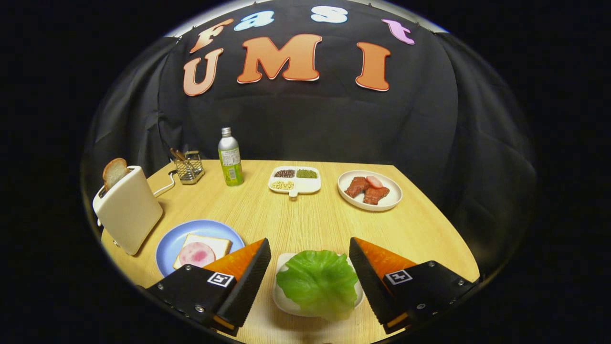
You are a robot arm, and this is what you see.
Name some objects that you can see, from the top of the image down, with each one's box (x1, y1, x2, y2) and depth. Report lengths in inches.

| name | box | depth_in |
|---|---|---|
| green bottle | [218, 127, 244, 186] | 16.0 |
| metal wire basket | [173, 150, 204, 184] | 16.9 |
| white divided tray | [268, 166, 321, 197] | 18.1 |
| white round plate | [337, 170, 402, 211] | 16.4 |
| cooked meat piece | [345, 177, 370, 198] | 17.5 |
| cooked meat piece | [363, 187, 390, 205] | 16.2 |
| white bread slice | [173, 233, 232, 269] | 8.9 |
| ham slice | [179, 242, 215, 268] | 7.7 |

